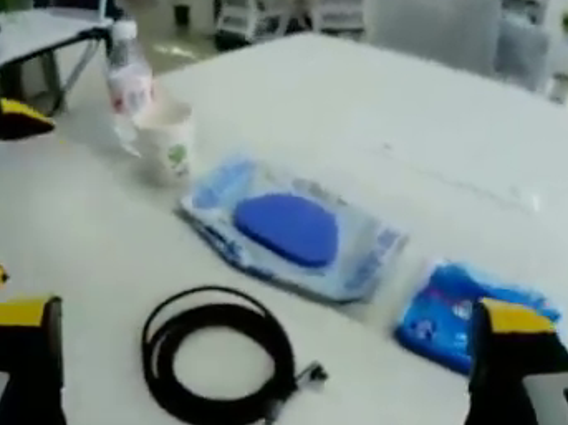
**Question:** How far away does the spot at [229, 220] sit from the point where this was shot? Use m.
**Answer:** Roughly 0.351 m from the viewpoint.

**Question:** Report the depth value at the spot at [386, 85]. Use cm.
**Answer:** Somewhere near 69.6 cm.

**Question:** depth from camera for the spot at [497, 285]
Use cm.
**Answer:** 25.9 cm or so.

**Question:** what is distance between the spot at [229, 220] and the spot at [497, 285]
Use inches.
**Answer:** About 10.3 in.

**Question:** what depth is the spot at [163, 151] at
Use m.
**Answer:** About 0.360 m from the camera.

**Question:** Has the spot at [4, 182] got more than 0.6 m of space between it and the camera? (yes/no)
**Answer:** no

